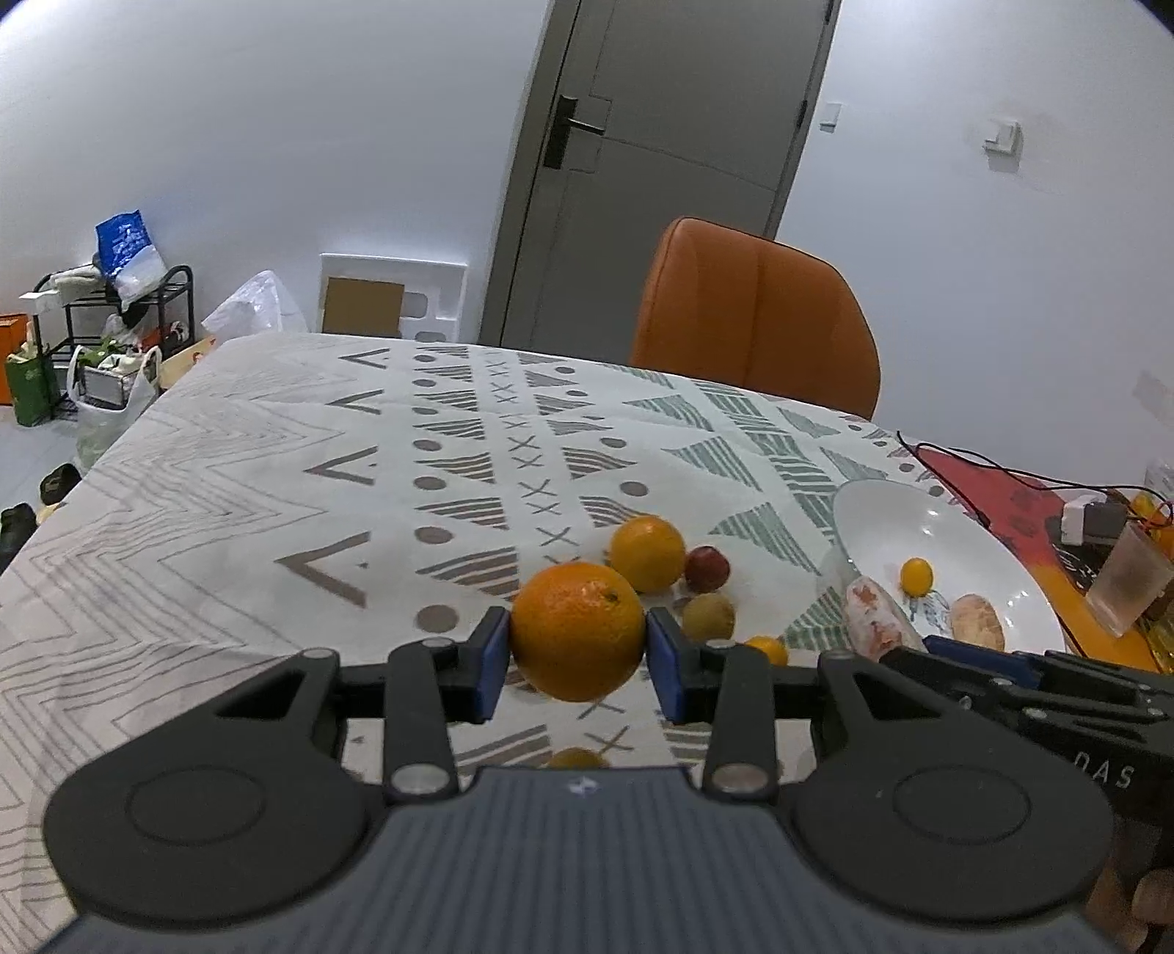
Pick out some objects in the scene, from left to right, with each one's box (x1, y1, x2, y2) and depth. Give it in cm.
- white plastic bag: [112, 244, 167, 308]; 118.4 cm
- white plastic bag: [202, 270, 308, 341]; 130.0 cm
- gray door: [501, 0, 831, 362]; 137.0 cm
- brown leather chair: [630, 218, 880, 418]; 76.6 cm
- brown round fruit: [681, 593, 736, 642]; 24.4 cm
- brown round fruit: [684, 545, 731, 594]; 27.9 cm
- white plate: [833, 480, 1065, 652]; 35.9 cm

